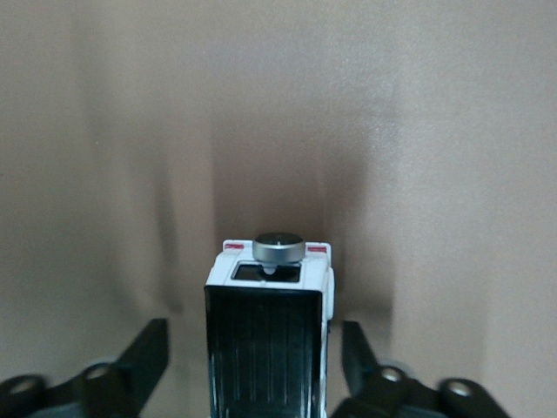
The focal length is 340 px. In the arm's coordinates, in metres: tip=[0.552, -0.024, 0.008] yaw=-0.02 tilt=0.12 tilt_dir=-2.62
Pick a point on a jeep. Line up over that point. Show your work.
Jeep: pixel (267, 335)
Spot straight below the gripper: (258, 332)
Offset right in the picture: about 0.011 m
Offset up in the picture: about 0.021 m
Picture right, in the arm's axes = (cos(yaw), sin(yaw)) = (cos(-0.02), sin(-0.02)) = (1.000, -0.020)
Picture up, in the arm's axes = (-sin(yaw), cos(yaw)) = (0.020, 1.000)
Move = offset right * picture right + offset up * picture up = 0.011 * (1.000, -0.020) + 0.021 * (0.020, 1.000) = (0.011, 0.021) m
Goal = tip + move = (0.552, -0.024) + (0.011, 0.021) = (0.563, -0.003) m
Distance to move = sqrt(0.011^2 + 0.021^2) = 0.024 m
Lined up already (within 0.02 m)? 0.024 >= 0.02, so no
